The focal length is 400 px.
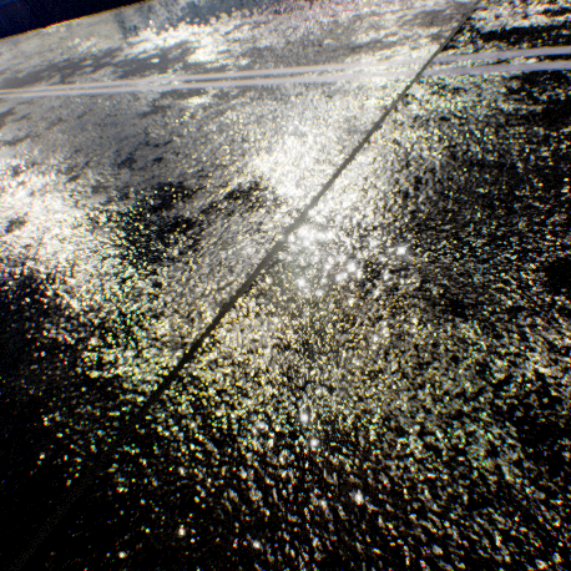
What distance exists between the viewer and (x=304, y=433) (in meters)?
1.53

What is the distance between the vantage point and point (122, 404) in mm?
1914

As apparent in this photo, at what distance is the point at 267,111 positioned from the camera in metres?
3.67

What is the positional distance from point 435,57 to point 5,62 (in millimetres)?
15402

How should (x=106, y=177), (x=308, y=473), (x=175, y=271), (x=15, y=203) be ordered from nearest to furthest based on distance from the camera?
(x=308, y=473), (x=175, y=271), (x=106, y=177), (x=15, y=203)

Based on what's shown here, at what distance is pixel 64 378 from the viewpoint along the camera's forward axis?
7.07 feet

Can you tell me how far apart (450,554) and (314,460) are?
1.59ft

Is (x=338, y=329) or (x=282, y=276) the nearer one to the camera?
(x=338, y=329)

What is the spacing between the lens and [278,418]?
5.28 feet

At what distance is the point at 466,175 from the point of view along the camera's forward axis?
7.15ft

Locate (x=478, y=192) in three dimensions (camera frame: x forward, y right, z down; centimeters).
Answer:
(206, 104, -50)

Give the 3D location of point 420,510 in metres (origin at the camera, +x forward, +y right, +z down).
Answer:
(1.26, 0.41, 0.68)

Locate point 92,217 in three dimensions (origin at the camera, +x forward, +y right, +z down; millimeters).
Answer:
(3308, -1568, -567)

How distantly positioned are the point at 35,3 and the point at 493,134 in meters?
22.8

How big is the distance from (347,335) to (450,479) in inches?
25.9

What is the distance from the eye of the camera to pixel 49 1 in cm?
1678

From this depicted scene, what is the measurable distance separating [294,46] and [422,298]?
434 cm

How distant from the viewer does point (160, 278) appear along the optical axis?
96.9 inches

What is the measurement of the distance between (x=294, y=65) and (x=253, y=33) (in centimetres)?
220

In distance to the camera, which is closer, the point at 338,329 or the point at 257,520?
the point at 257,520

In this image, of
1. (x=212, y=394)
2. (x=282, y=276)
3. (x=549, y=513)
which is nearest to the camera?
(x=549, y=513)

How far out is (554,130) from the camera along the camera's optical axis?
7.18 feet

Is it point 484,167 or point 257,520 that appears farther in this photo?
point 484,167
